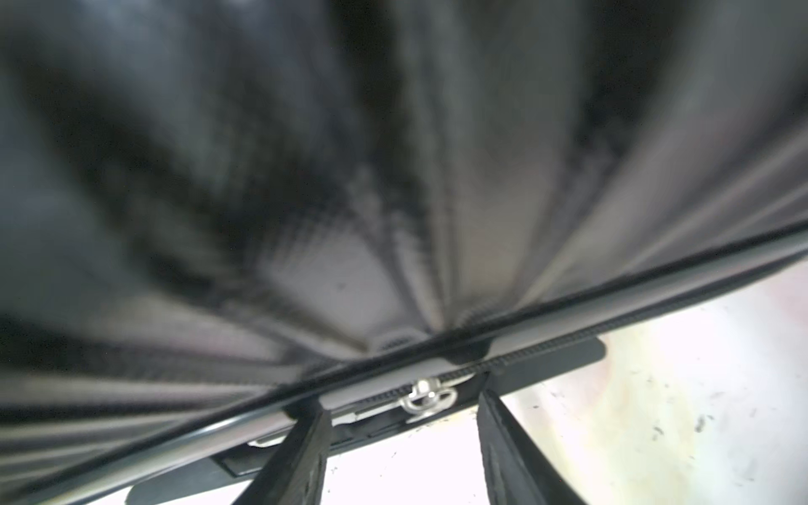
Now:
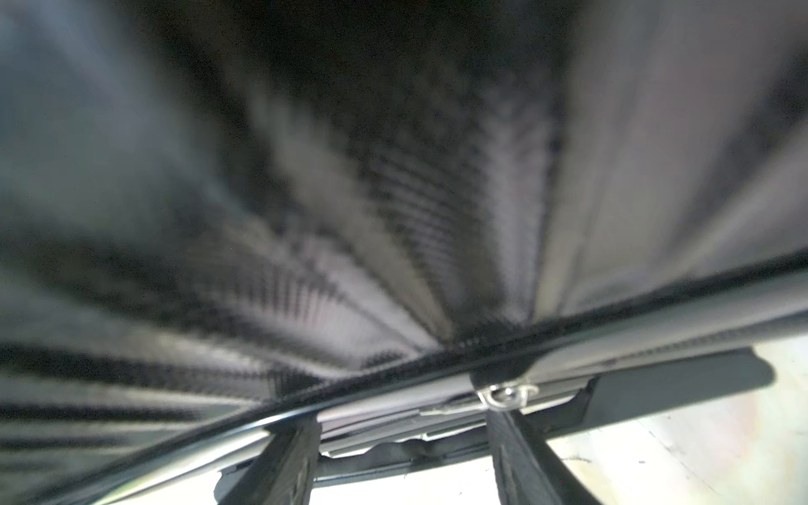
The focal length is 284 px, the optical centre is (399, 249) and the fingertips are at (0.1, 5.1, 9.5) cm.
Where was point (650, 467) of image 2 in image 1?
[541, 409]
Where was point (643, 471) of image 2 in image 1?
[536, 412]
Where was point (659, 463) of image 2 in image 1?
[548, 405]
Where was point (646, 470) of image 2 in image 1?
[538, 411]
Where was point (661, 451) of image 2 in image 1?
[549, 397]
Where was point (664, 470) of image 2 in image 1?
[550, 409]
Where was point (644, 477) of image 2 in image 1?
[537, 417]
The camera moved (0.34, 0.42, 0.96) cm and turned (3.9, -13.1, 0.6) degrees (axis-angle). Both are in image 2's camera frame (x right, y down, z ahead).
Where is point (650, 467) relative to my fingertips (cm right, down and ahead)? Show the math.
Same point in image 1: (541, 409)
Lens distortion: small
With the camera's turn undone = (541, 409) rotated by (-3.9, 13.1, -0.6) degrees = (647, 463)
Disparity in y = 463 - 467 = -4 px, too small to triangulate
Depth by eye ≈ 13.4 cm
Right of the camera ≈ 11.9 cm
Down from the camera ≈ 9.6 cm
From the fingertips = (right, down, depth) - fingertips = (11.9, 9.6, 13.4) - (0.1, 5.1, 9.5) = (11.8, 4.5, 3.9) cm
Between the fingers? no
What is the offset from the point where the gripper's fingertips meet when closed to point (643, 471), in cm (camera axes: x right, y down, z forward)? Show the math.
Same point in image 1: (536, 412)
Lens distortion: small
With the camera's turn undone = (536, 412) rotated by (-3.9, 13.1, -0.6) degrees = (640, 466)
Disparity in y = 466 - 471 = -5 px, too small to triangulate
Depth by eye ≈ 13.4 cm
Right of the camera ≈ 11.6 cm
Down from the camera ≈ 9.8 cm
From the fingertips = (right, down, depth) - fingertips = (11.6, 9.8, 13.4) - (0.1, 5.1, 9.5) = (11.5, 4.7, 3.9) cm
Between the fingers? no
